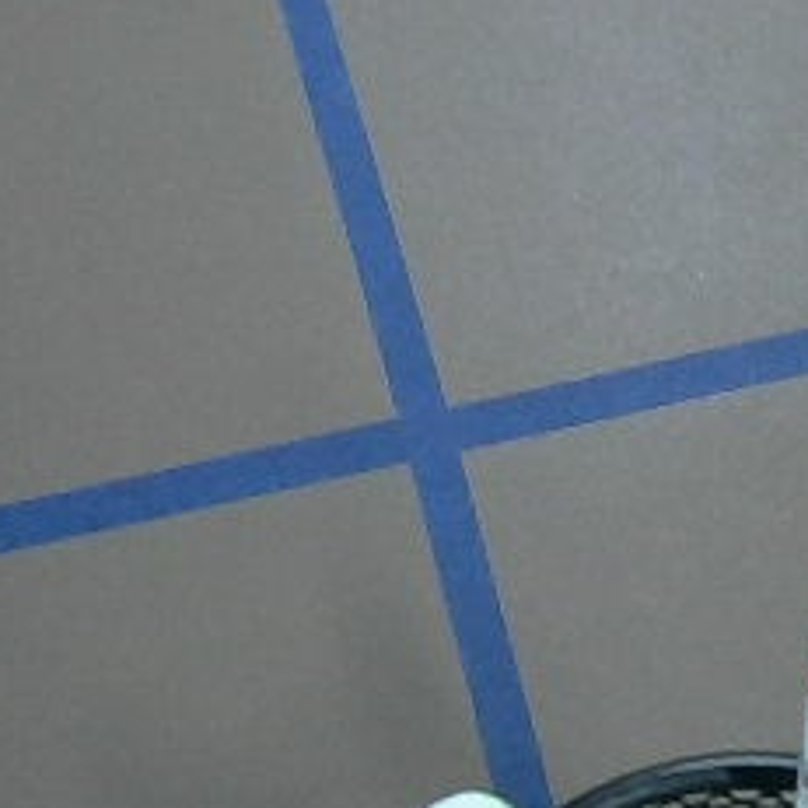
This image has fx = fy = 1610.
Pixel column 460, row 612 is 0.0 centimetres above the table.
